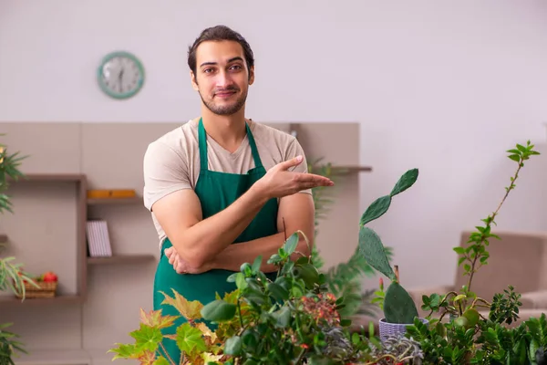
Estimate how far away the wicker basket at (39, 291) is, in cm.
507.8
